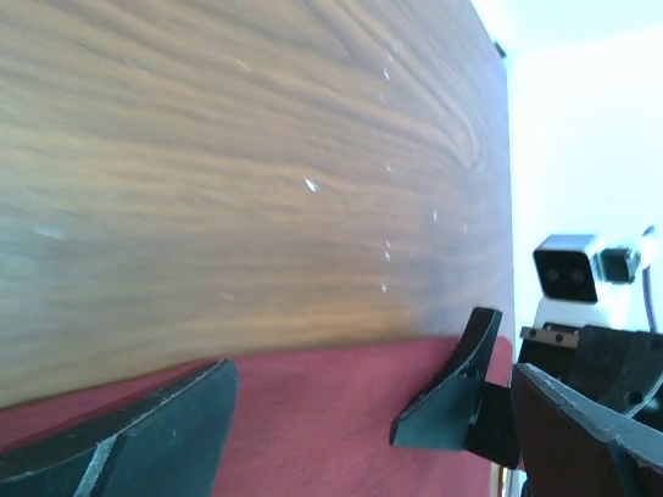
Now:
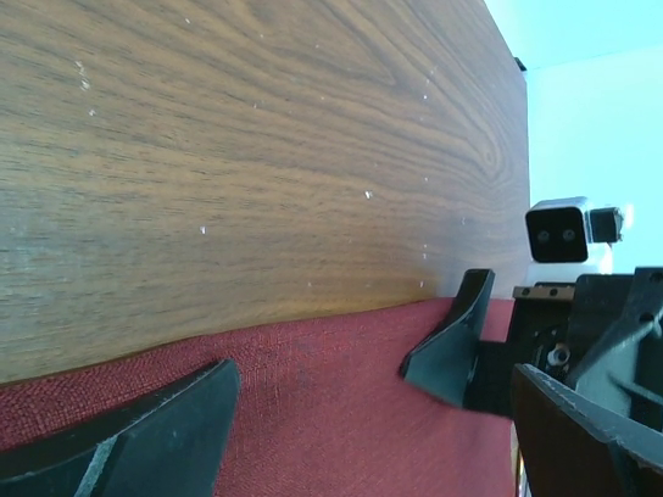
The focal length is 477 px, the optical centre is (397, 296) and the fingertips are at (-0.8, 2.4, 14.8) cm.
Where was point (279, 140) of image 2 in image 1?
[179, 115]
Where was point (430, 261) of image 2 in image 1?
[395, 262]
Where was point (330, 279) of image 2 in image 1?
[263, 289]
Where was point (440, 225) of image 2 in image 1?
[406, 221]
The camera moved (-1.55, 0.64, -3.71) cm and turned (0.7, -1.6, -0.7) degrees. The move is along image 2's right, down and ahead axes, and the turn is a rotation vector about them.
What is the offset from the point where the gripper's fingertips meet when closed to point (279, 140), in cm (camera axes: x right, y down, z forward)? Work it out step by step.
In image 1: (179, 115)
Lens distortion: small
Without the rotation = (179, 115) rotated by (-0.7, 1.6, 0.7) degrees = (198, 121)
Parallax in x = 198 - 279 = -81 px
Pixels from centre = 198 - 397 = -199 px
Depth = (focal length * move right - pixels from centre * move ahead) / parallax = (477 * (-1.55) - (-199) * (-3.71)) / (-81) = (-739.35 - 738.29) / (-81) = -1477.64 / (-81) = 18.2 cm
Right of the camera = (x - centre x) * depth / focal length = (279 - 397) * 18.2 / 477 = -4.5 cm
Down from the camera = (y - centre y) * depth / focal length = (140 - 296) * 18.2 / 477 = -6.0 cm
Offset = (right, down, depth) - fingertips = (-4.5, -6.0, 18.2) - (-0.8, 2.4, 14.8) = (-3.7, -8.4, 3.4) cm
Between the fingers? no
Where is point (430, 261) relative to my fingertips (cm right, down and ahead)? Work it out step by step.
In image 1: (395, 262)
Lens distortion: small
Without the rotation = (395, 262) rotated by (-0.7, 1.6, 0.7) degrees = (409, 268)
Parallax in x = 409 - 430 = -21 px
Pixels from centre = 409 - 397 = 12 px
Depth = (focal length * move right - pixels from centre * move ahead) / parallax = (477 * (-1.55) - 12 * (-3.71)) / (-21) = (-739.35 - (-44.52)) / (-21) = -694.83 / (-21) = 33.1 cm
Right of the camera = (x - centre x) * depth / focal length = (430 - 397) * 33.1 / 477 = 2.3 cm
Down from the camera = (y - centre y) * depth / focal length = (261 - 296) * 33.1 / 477 = -2.4 cm
Offset = (right, down, depth) - fingertips = (2.3, -2.4, 33.1) - (-0.8, 2.4, 14.8) = (3.1, -4.8, 18.3) cm
Between the fingers? no
